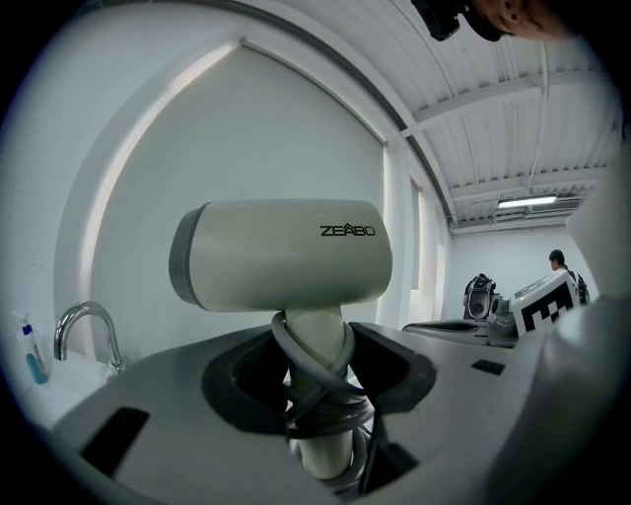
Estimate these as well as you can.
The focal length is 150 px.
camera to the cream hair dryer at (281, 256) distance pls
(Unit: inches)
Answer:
2.7 in.
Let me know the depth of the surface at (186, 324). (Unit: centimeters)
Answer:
34.9 cm.
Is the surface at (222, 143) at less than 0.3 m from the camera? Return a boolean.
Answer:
False
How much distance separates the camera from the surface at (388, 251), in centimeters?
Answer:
7.9 cm.
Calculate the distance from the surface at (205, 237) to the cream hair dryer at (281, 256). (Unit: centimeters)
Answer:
4.1 cm.
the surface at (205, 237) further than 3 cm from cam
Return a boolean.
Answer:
True
